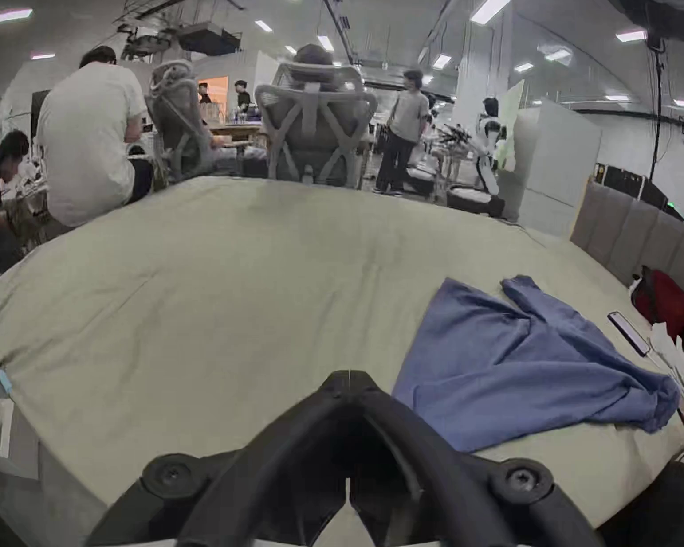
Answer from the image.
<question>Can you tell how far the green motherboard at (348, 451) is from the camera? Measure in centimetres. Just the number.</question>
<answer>no green motherboard in this image</answer>
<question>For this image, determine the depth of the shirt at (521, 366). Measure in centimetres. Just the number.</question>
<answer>24.4</answer>
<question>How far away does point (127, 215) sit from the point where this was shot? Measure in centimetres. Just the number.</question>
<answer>59.6</answer>
